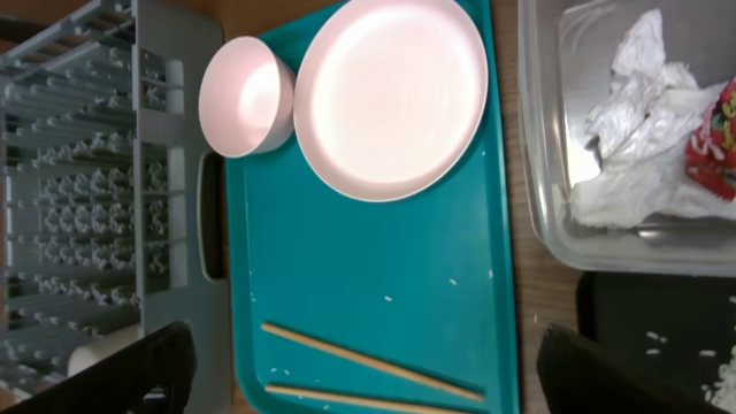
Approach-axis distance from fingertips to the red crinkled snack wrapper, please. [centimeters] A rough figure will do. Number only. 12
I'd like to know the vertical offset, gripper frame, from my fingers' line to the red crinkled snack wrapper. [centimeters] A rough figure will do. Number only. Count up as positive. 2
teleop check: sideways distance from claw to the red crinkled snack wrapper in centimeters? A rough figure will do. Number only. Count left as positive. -18
